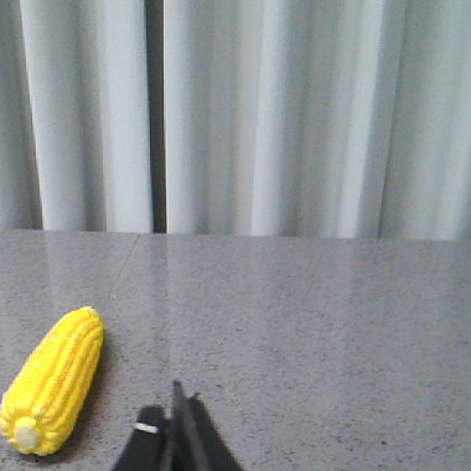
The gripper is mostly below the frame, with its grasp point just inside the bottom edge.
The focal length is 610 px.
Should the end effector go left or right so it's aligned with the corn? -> Left
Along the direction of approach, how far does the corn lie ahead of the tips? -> Approximately 9.4 in
